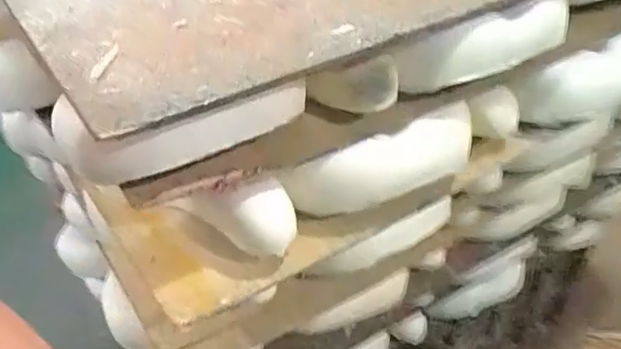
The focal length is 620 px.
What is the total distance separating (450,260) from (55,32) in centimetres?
53.6

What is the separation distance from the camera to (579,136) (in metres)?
0.666

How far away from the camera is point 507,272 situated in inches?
35.43

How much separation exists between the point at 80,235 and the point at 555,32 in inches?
25.59

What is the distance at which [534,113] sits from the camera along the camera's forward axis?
629mm

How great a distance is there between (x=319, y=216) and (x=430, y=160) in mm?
107

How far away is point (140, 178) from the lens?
0.428 meters

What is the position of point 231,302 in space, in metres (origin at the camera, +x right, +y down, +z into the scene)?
(-0.061, 0.098, 0.476)

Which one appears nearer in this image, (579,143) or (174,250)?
(174,250)

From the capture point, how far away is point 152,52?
441 millimetres

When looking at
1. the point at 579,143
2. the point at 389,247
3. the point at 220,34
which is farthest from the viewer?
the point at 579,143

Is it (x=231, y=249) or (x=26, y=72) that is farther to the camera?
(x=26, y=72)

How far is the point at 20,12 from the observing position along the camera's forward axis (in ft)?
1.621

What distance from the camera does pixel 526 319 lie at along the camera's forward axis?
1294mm

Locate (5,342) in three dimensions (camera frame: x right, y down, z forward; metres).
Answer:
(-0.158, 0.087, 0.318)

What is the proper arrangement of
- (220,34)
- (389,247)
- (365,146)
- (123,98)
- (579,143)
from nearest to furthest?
1. (123,98)
2. (220,34)
3. (365,146)
4. (389,247)
5. (579,143)

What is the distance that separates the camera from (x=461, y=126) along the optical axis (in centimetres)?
54.0

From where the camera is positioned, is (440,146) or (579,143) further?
(579,143)

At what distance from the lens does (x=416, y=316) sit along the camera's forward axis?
86.0cm

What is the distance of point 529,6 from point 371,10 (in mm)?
141

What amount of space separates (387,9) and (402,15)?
0.50 inches

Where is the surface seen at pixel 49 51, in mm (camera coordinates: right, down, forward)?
(-188, -89, 444)

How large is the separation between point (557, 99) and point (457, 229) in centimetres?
20.8
